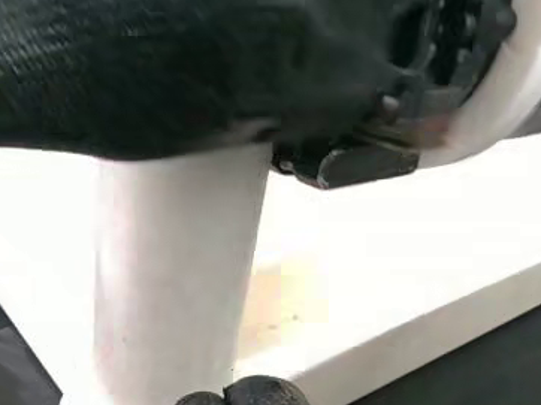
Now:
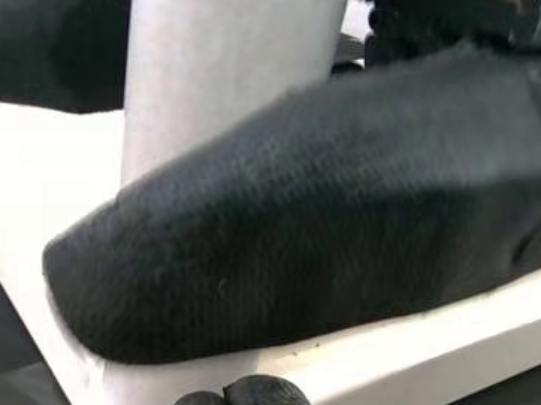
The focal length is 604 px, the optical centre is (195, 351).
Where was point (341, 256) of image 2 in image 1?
moved
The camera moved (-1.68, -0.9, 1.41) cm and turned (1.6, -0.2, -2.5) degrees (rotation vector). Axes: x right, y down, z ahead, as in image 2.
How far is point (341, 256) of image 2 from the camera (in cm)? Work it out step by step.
Match in image 1: it moved, so can't triangulate
Depth by eye ≈ 5.6 cm
